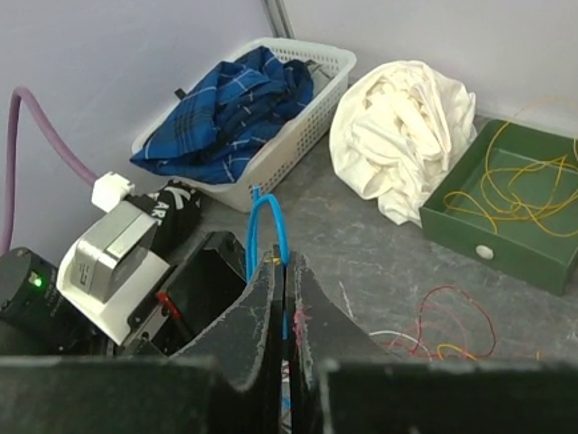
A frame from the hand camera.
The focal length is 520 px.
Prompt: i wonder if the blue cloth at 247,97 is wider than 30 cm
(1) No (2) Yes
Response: (1) No

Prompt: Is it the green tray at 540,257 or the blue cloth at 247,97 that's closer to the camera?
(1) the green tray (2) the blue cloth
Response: (1) the green tray

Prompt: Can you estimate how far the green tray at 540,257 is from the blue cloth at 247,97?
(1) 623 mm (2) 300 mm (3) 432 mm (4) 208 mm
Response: (3) 432 mm

